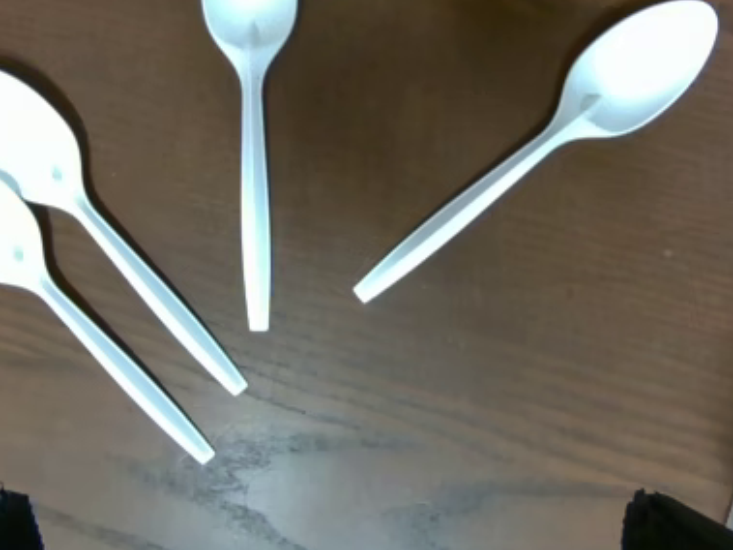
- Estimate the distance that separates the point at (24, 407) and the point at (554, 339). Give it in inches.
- About 8.9 in.
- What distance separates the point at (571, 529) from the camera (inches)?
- About 10.5 in.
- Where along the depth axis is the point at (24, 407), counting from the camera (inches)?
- Depth: 10.2 in.
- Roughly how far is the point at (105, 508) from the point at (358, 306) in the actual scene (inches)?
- I'd say 5.6 in.
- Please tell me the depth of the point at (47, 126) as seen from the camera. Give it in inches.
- 9.6 in or so.
